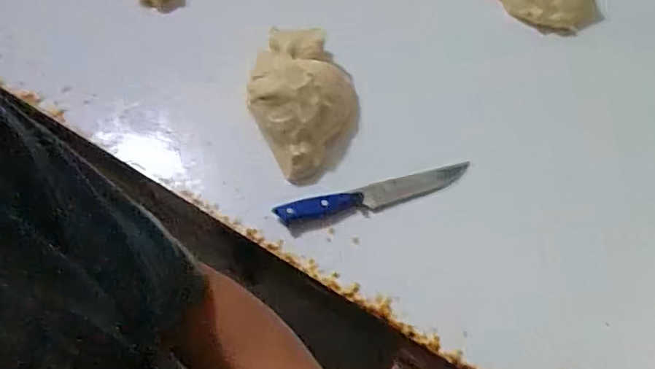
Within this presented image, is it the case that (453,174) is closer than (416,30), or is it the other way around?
(453,174)

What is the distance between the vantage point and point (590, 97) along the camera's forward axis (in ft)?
2.772

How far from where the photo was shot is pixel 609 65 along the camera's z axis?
2.688ft

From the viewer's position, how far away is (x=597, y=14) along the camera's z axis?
787 mm

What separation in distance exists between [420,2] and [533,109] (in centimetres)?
25.4

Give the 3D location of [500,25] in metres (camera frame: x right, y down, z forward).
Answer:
(0.264, -0.244, 0.814)

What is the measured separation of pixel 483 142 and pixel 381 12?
282 mm

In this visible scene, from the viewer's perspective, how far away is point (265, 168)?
0.714 meters

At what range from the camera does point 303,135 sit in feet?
2.225

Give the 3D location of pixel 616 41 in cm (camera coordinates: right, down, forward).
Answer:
(43.8, -21.7, 80.6)

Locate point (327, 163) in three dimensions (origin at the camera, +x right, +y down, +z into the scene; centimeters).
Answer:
(0.0, -2.8, 70.9)

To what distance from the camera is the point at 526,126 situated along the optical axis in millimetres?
888

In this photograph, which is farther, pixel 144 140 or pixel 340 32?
pixel 340 32

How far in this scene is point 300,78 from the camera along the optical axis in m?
0.670

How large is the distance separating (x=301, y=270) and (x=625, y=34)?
610mm

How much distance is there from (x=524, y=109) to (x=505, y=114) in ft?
0.096

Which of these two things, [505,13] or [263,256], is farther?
[505,13]

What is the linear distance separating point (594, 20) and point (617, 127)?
178 mm

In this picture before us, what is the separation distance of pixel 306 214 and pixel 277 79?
0.174 metres

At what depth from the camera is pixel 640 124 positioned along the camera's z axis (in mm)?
844

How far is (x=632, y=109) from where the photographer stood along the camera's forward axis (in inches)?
33.10
